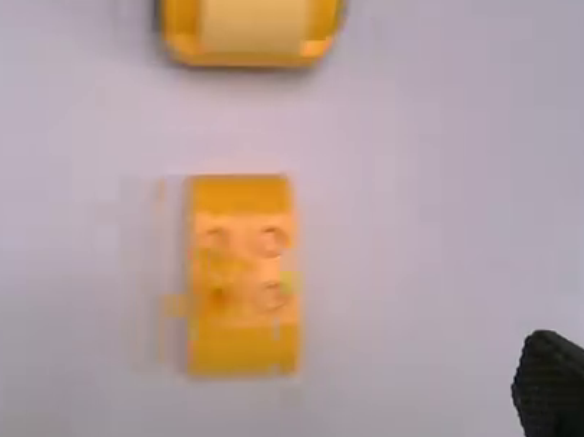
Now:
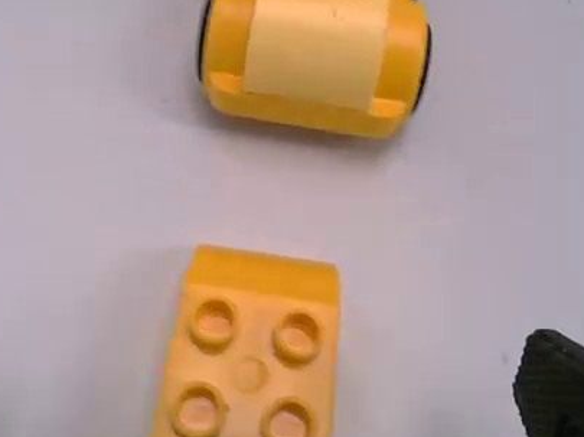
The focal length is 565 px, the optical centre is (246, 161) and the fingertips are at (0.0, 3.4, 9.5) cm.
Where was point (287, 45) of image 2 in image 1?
[233, 17]
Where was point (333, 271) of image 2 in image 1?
[287, 183]
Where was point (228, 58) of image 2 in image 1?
[183, 21]
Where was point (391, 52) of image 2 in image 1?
out of view
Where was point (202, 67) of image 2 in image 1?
[161, 26]
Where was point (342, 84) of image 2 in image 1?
[277, 38]
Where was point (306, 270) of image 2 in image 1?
[268, 186]
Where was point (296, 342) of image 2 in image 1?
[270, 244]
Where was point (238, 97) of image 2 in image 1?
[195, 54]
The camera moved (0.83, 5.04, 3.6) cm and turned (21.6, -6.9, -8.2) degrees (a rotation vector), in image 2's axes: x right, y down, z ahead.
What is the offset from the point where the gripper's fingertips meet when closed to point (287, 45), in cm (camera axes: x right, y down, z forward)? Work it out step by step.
Same point in image 1: (233, 17)
Lens distortion: small
Corrected for the turn = (233, 17) rotated by (-21.6, 6.9, 8.2) degrees = (306, 237)
Shift in y = 237 − 45 = 192 px
Pixels from centre = 237 − 161 = 76 px
Depth = (focal length × move down − pixels from centre × move ahead) ÷ shift = (565 × 5.04 − 76 × 3.6) ÷ 192 = (2847.6 − 273.6) ÷ 192 = 2574 ÷ 192 = 13.4 cm
Right of the camera = (x − centre x) × depth ÷ focal length = (287 − 246) × 13.4 ÷ 565 = 1.0 cm
Down from the camera = (y − centre y) × depth ÷ focal length = (45 − 161) × 13.4 ÷ 565 = -2.8 cm
Offset = (right, down, depth) − fingertips = (1.0, -2.8, 13.4) − (0.0, 3.4, 9.5) = (1.0, -6.2, 3.9) cm
If I closed now, would that point be between the fingertips? no
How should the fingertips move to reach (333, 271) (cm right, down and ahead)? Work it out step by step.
Same point in image 1: (287, 183)
Lens distortion: small
Corrected for the turn = (287, 183) rotated by (-21.6, 6.9, 8.2) degrees = (344, 424)
Shift in y = 424 − 271 = 153 px
Pixels from centre = 424 − 161 = 263 px
Depth = (focal length × move down − pixels from centre × move ahead) ÷ shift = (565 × 5.04 − 263 × 3.6) ÷ 153 = (2847.6 − 946.8) ÷ 153 = 1900.8 ÷ 153 = 12.4 cm
Right of the camera = (x − centre x) × depth ÷ focal length = (333 − 246) × 12.4 ÷ 565 = 1.9 cm
Down from the camera = (y − centre y) × depth ÷ focal length = (271 − 161) × 12.4 ÷ 565 = 2.4 cm
Offset = (right, down, depth) − fingertips = (1.9, 2.4, 12.4) − (0.0, 3.4, 9.5) = (1.9, -1.0, 2.9) cm
If I closed now, would that point be between the fingertips? no
